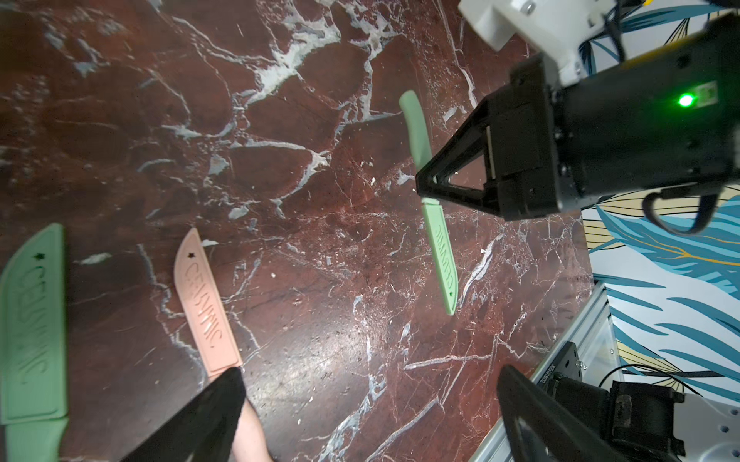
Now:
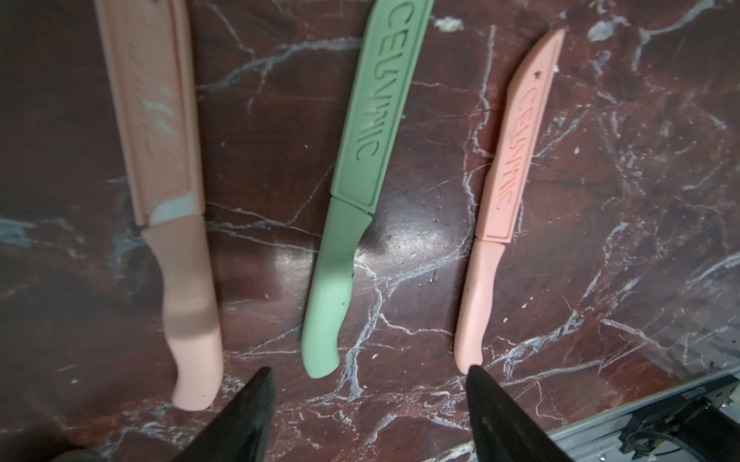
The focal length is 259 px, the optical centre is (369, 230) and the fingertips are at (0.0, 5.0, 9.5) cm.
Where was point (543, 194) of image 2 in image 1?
[263, 313]
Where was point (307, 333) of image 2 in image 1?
out of view
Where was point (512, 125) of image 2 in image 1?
[186, 291]
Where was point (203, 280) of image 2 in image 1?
out of view
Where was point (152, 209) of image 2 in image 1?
out of view
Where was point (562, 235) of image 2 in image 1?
[306, 329]
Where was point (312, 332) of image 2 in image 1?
out of view
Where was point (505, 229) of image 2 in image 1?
[232, 356]
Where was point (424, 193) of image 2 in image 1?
[133, 367]
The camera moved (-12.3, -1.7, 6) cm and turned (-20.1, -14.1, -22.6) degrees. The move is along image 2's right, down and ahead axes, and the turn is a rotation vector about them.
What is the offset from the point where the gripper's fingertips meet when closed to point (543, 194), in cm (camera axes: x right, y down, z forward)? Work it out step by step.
In image 1: (263, 313)
Lens distortion: small
Corrected for the turn = (263, 313) rotated by (20.1, 14.1, 22.6) degrees = (328, 188)
Parallax in x = 328 - 543 = -215 px
Pixels from centre = 328 - 369 = -41 px
Depth = (focal length * move right - pixels from centre * move ahead) / parallax = (259 * (-12.3) - (-41) * 6) / (-215) = (-3185.7 - (-246)) / (-215) = -2939.7 / (-215) = 13.7 cm
Right of the camera = (x - centre x) * depth / focal length = (543 - 369) * 13.7 / 259 = 9.2 cm
Down from the camera = (y - centre y) * depth / focal length = (194 - 230) * 13.7 / 259 = -1.9 cm
From the fingertips = (right, down, depth) - fingertips = (9.2, -1.9, 13.7) - (0.0, 5.0, 9.5) = (9.2, -6.9, 4.2) cm
Between the fingers? no
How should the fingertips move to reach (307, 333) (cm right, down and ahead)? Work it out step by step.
In image 1: out of view, so can't triangulate
Depth: about 12.0 cm
Right of the camera: about -2.8 cm
Down from the camera: about 4.5 cm
From the fingertips = (right, down, depth) - fingertips = (-2.8, 4.5, 12.0) - (0.0, 5.0, 9.5) = (-2.8, -0.5, 2.5) cm
Between the fingers? no
